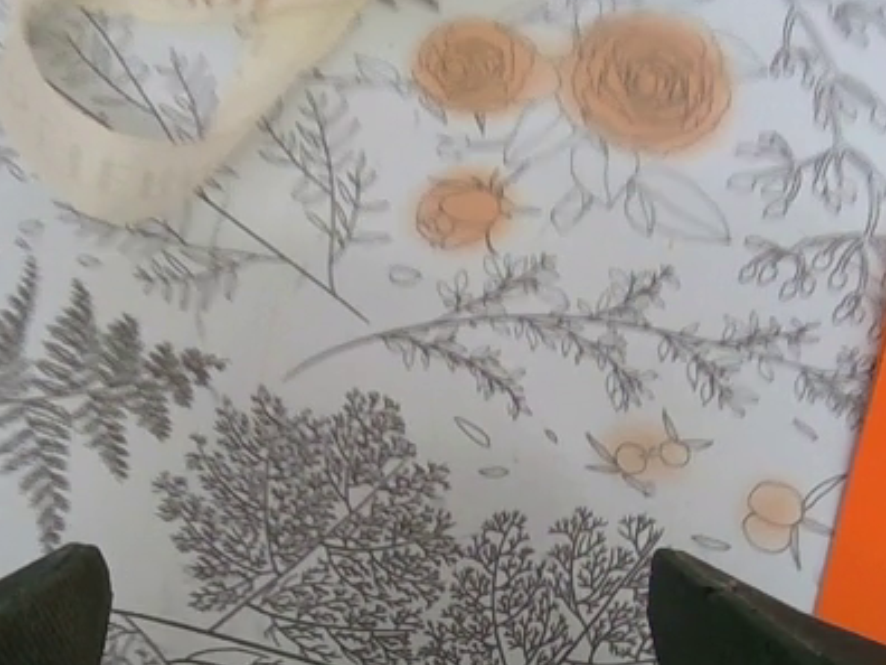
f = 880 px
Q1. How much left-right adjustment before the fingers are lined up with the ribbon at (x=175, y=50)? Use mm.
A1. left 50 millimetres

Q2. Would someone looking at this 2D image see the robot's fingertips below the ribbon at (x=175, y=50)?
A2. yes

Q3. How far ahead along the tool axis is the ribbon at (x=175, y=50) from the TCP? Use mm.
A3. 132 millimetres

